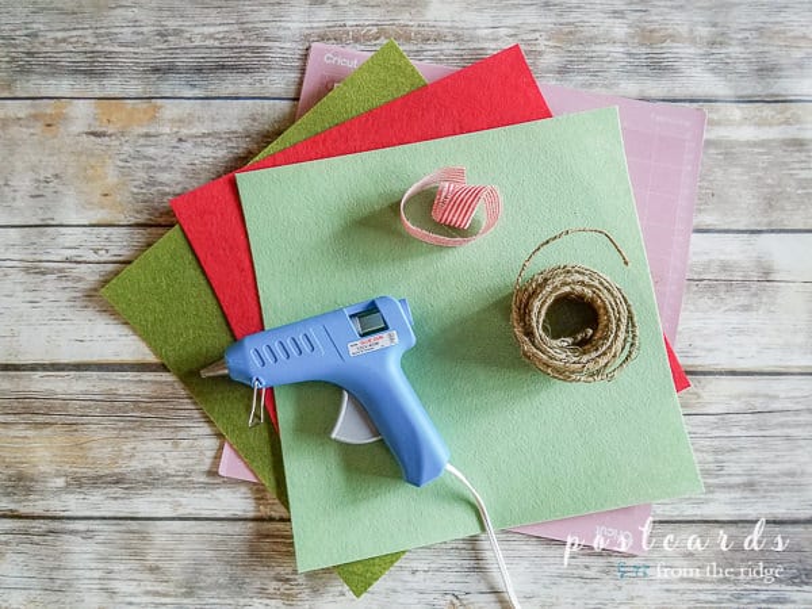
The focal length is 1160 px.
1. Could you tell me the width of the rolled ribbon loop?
~0.074 m
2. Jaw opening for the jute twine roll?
~0.099 m
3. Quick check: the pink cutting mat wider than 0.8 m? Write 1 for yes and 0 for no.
0
